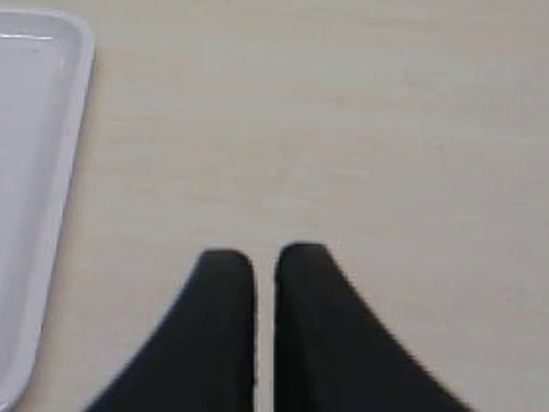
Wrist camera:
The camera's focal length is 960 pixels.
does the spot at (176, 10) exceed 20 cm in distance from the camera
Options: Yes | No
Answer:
Yes
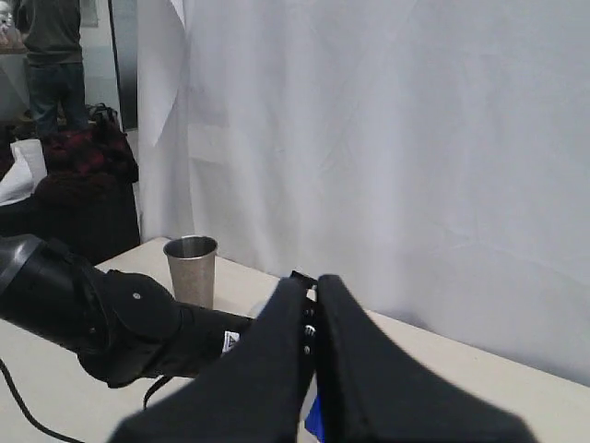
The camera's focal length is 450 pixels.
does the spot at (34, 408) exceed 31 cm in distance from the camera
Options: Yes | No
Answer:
Yes
